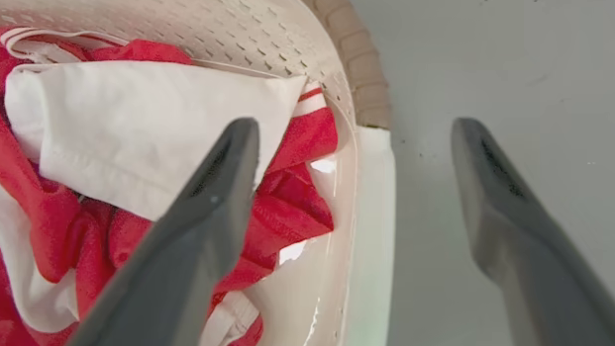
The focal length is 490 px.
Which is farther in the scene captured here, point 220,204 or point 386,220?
point 386,220

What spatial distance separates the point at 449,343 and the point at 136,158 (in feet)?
0.652

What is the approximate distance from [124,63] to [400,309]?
20.3 cm

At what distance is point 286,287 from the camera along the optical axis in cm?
30.0

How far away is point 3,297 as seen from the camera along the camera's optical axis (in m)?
0.282

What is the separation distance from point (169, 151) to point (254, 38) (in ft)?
0.258

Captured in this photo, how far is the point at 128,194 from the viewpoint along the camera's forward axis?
0.871ft

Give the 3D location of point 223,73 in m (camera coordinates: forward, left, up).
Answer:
(0.270, 0.047, 0.055)

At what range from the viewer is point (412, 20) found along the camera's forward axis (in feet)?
0.945

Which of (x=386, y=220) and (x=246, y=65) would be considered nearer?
(x=386, y=220)

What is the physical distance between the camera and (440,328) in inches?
11.17

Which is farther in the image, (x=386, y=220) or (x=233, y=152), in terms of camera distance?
(x=386, y=220)

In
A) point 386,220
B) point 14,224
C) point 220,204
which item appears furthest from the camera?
point 14,224

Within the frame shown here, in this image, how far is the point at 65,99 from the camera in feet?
0.830

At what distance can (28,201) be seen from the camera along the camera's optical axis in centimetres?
25.3

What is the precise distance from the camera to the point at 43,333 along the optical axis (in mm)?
276

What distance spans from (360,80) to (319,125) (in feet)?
0.390

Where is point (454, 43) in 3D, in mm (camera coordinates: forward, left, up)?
(283, -88, 78)

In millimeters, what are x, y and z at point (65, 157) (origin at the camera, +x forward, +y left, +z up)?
(254, 120, 8)

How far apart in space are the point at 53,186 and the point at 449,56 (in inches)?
8.91

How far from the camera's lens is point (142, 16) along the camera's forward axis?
0.254 m

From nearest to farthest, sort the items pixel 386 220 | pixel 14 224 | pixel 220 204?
1. pixel 220 204
2. pixel 386 220
3. pixel 14 224

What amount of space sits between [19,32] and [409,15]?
22.3 centimetres
